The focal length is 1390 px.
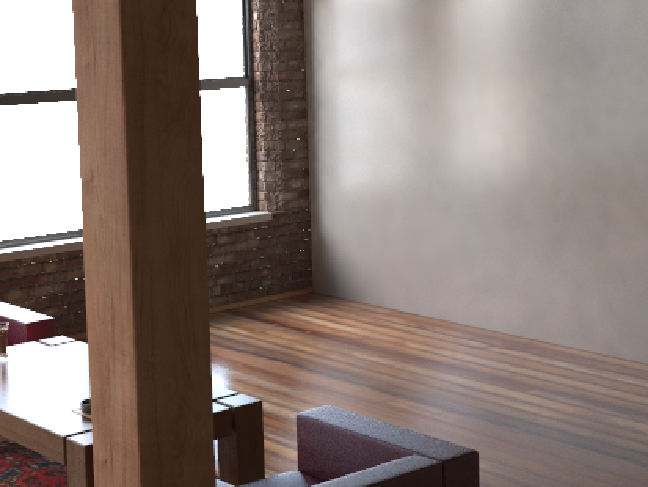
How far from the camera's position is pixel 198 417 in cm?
455

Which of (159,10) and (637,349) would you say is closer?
(159,10)

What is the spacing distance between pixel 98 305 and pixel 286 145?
21.0ft

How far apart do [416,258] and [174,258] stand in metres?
5.87

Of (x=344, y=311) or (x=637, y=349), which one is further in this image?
(x=344, y=311)

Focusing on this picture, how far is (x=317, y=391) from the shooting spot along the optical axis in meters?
8.29

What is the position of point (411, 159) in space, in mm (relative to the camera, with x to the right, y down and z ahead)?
(635, -610, 10064)

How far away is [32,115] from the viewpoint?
9.53m

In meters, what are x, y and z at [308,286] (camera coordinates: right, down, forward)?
(-0.13, 0.34, 11.10)

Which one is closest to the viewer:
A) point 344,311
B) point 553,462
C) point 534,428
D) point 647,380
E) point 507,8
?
point 553,462

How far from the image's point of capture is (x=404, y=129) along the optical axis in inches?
397

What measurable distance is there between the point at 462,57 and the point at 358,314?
207 centimetres

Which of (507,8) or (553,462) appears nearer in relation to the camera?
(553,462)

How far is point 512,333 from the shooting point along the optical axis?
9552mm

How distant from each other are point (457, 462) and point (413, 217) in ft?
16.5

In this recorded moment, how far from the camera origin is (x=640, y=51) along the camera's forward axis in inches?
331

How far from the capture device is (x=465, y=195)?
9.70 m

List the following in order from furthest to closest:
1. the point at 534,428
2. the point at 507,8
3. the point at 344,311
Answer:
the point at 344,311, the point at 507,8, the point at 534,428

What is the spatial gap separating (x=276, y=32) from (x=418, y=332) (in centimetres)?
262

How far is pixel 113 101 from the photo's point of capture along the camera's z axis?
4268mm

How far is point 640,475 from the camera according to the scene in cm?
673

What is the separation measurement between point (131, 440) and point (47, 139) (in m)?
5.52

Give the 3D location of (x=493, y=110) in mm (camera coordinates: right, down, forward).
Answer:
(1146, -899, 9396)
